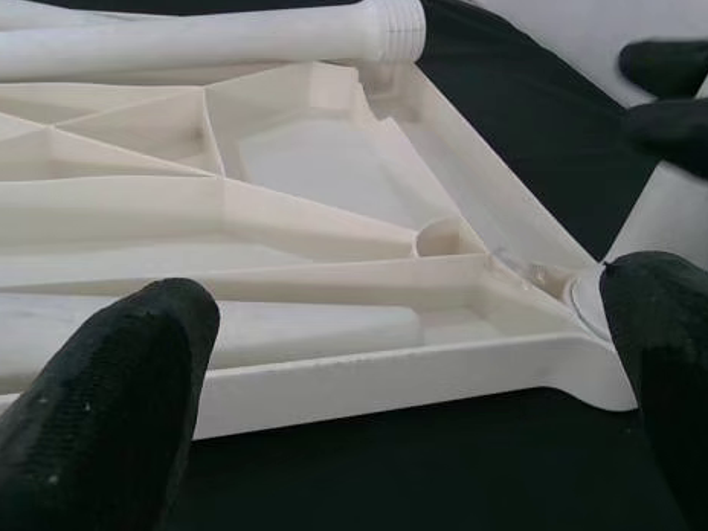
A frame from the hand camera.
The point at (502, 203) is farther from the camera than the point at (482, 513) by 13cm.
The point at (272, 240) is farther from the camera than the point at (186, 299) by 20cm.
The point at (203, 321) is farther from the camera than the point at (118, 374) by 2cm.
